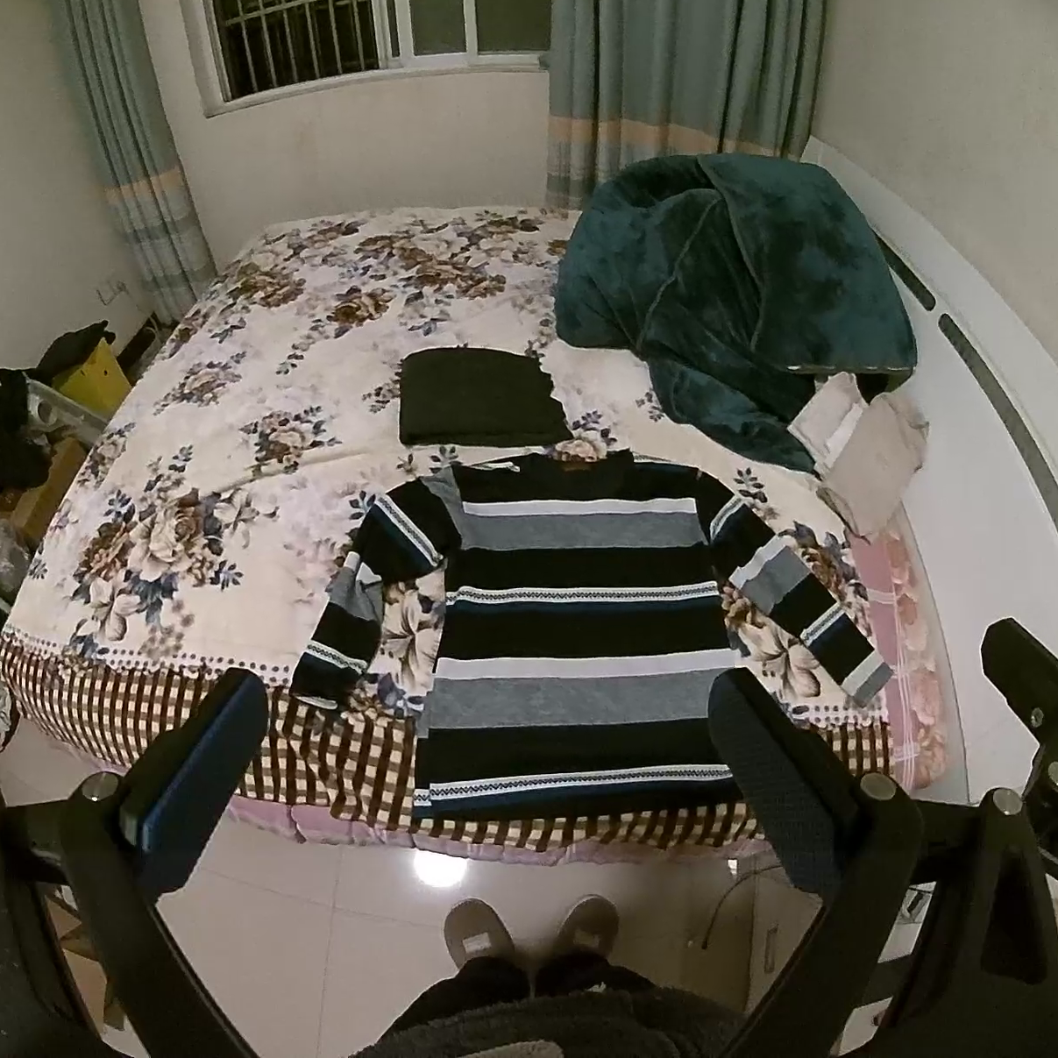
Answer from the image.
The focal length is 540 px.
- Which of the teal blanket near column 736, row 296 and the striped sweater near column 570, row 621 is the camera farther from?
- The teal blanket
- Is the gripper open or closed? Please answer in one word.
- Open
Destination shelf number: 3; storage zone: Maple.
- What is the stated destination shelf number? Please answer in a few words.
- Shelf 3
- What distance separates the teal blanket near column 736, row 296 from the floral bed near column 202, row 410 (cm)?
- 121.2 centimeters
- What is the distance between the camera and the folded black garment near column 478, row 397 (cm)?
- 104.4 centimeters
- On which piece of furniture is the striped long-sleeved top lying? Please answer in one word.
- Bed
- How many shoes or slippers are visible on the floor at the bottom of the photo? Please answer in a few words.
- Two shoes
